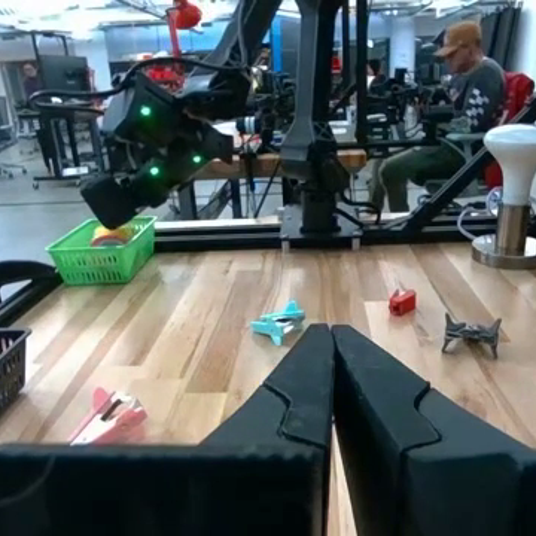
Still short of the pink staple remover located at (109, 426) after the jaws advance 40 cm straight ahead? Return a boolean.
false

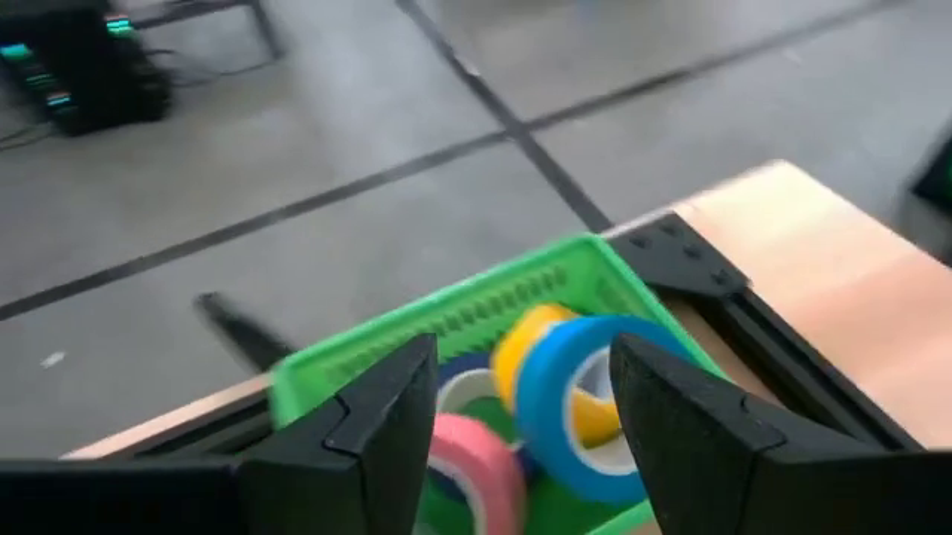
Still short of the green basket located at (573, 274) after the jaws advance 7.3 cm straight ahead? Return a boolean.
true

